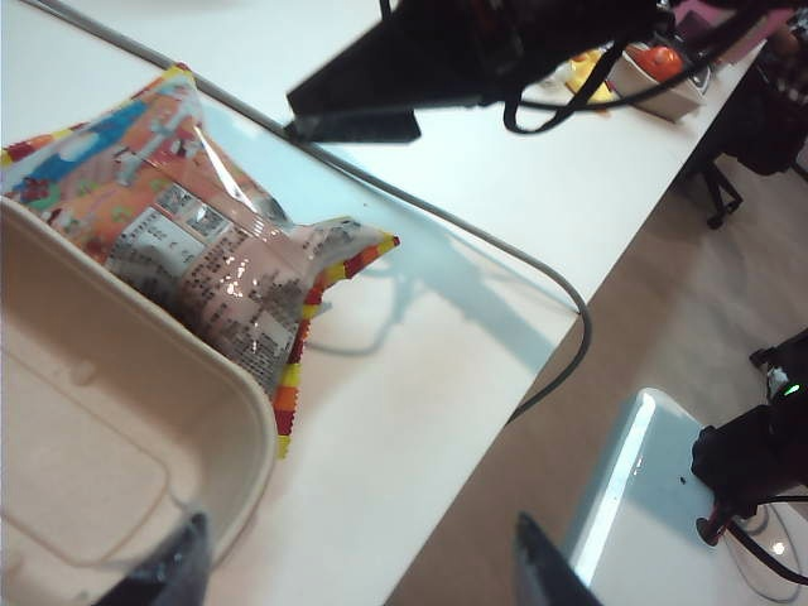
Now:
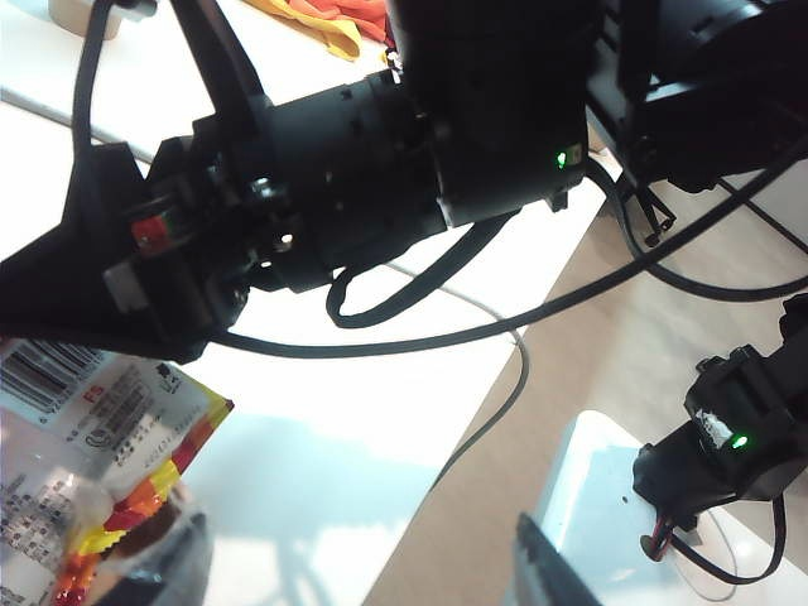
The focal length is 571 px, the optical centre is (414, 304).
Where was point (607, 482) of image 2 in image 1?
[665, 461]
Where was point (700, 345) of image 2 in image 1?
[755, 334]
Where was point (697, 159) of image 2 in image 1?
moved
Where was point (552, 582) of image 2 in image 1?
on the gripper
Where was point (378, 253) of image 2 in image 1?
moved
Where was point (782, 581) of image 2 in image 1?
out of view
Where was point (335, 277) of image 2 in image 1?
moved
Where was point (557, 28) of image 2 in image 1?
out of view
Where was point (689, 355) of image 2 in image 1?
[743, 344]
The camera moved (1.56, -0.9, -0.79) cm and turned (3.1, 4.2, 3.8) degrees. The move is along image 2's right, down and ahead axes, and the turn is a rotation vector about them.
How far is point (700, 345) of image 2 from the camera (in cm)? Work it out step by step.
Same point in image 1: (755, 334)
Lens distortion: small
Corrected for the turn = (755, 334) rotated by (-3.1, -4.2, -3.8) degrees = (704, 343)
Parallax in x = 704 - 700 = 4 px, too small to triangulate
Estimated depth ~ 250.4 cm
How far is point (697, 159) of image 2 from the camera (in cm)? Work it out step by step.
Same point in image 1: it moved, so can't triangulate
Estimated depth ~ 16.6 cm
